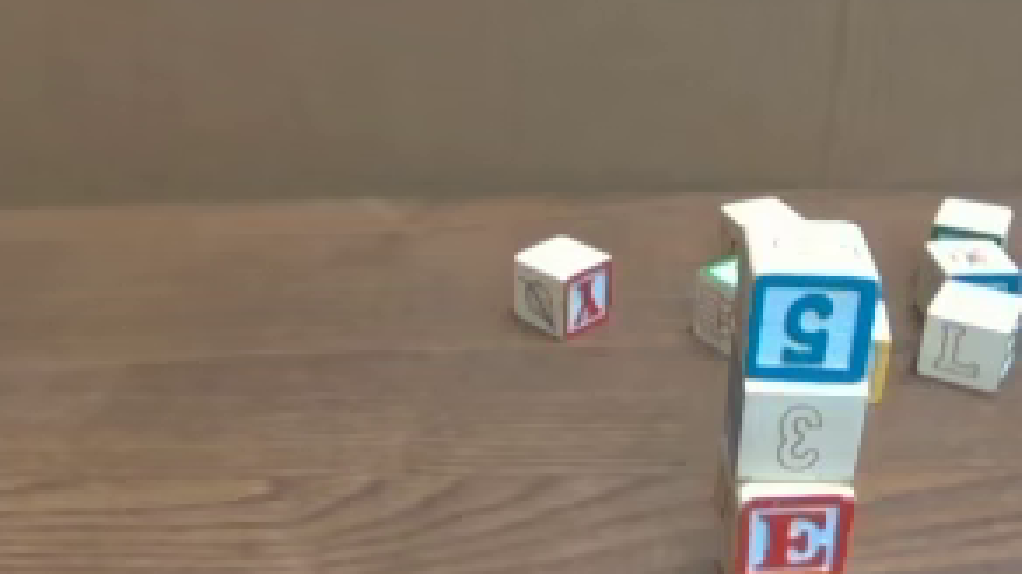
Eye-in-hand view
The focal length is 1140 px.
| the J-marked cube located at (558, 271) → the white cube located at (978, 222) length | 19 cm |
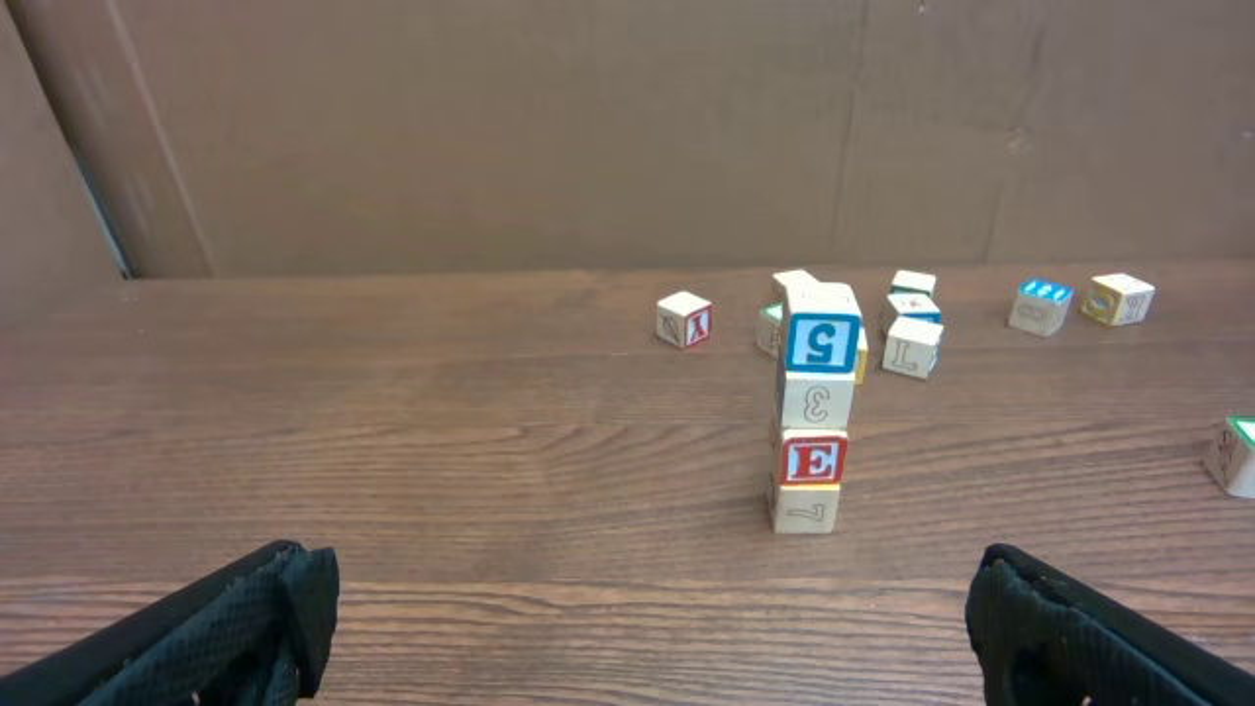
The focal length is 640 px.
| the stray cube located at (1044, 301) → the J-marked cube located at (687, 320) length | 27 cm |
